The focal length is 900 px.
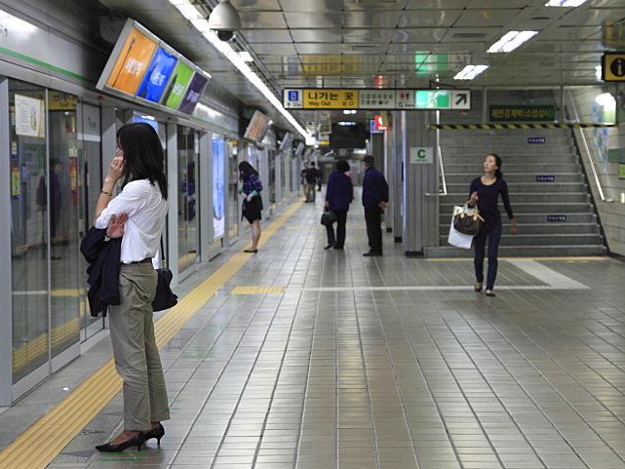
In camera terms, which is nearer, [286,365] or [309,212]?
[286,365]

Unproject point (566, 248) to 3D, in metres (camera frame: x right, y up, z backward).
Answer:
(4.18, -0.23, -14.55)

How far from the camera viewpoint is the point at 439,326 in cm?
811

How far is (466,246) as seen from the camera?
1016 centimetres

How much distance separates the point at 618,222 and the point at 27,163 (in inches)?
405

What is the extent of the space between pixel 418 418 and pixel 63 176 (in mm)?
3446

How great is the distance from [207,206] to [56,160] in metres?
7.63

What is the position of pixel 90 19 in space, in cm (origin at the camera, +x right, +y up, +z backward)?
(-183, 178, -754)

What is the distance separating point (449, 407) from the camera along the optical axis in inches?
211

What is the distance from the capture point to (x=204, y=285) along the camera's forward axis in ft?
37.1

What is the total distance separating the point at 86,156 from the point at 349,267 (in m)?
6.11

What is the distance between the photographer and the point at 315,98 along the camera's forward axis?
13.0 metres

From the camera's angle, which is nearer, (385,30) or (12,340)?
(12,340)

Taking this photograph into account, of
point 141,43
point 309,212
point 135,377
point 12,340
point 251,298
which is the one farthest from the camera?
point 309,212

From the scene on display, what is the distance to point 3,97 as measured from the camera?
5503 millimetres

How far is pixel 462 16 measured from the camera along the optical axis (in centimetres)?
799

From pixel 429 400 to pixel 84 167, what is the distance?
3694 mm

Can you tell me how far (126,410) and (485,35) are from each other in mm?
5975

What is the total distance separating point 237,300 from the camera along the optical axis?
389 inches

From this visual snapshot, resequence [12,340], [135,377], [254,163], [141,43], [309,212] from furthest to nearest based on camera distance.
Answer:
[309,212]
[254,163]
[141,43]
[12,340]
[135,377]

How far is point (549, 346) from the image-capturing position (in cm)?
713

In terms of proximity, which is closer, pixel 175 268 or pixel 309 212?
pixel 175 268

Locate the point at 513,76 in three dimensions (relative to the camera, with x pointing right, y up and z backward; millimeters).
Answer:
(2916, 2295, -12866)
